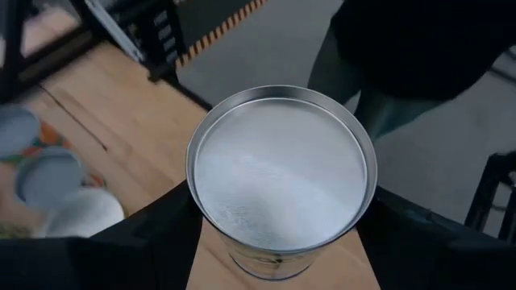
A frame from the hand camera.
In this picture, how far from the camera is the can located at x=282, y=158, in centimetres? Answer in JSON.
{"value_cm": 9.7}
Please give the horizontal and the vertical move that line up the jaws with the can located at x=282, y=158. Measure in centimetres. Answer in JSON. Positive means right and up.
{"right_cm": -0.2, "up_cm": 1.8}
